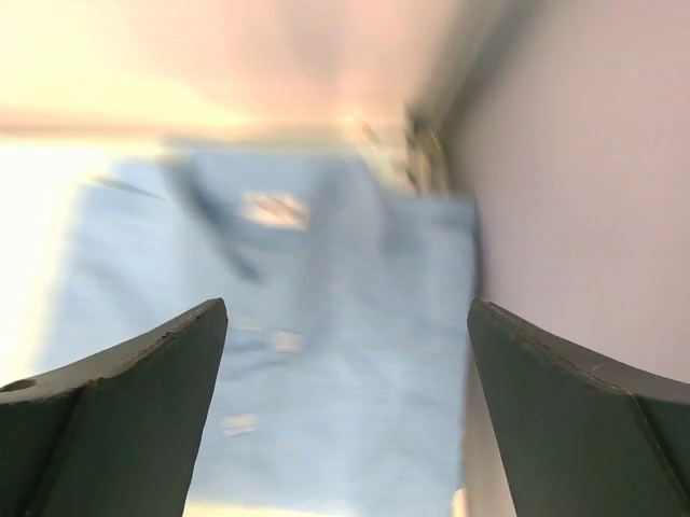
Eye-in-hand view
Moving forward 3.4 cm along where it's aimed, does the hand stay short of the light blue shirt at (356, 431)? no
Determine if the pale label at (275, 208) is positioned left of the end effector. yes
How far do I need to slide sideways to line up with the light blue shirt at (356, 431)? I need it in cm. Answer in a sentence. Measured sideways from the fingers, the position of the light blue shirt at (356, 431) is 0.6 cm right.
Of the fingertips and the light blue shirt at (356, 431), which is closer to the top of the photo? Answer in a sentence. The fingertips are closer to the top edge than the light blue shirt at (356, 431).
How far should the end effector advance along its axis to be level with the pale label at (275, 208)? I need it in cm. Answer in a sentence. Looking down the gripper's axis, the fingertips are behind the pale label at (275, 208) by 16.5 cm.
